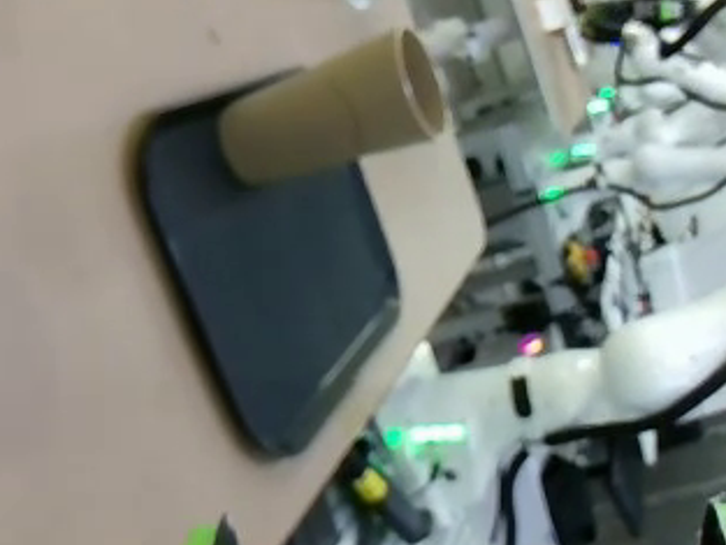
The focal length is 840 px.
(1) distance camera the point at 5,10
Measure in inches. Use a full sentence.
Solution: Looking through the camera, the point at 5,10 is about 17.6 in away.
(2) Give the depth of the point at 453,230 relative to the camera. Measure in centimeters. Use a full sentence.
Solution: Along the camera's viewing axis, the point at 453,230 is 109.0 cm out.
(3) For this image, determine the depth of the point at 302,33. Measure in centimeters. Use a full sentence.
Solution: In this image, the depth of the point at 302,33 is roughly 81.3 cm.
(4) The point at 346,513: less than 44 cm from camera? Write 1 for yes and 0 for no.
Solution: 0
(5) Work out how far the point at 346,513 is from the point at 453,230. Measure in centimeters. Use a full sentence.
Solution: The distance separating the point at 346,513 and the point at 453,230 is roughly 38.7 cm.
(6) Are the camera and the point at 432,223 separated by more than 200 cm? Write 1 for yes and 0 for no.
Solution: 0
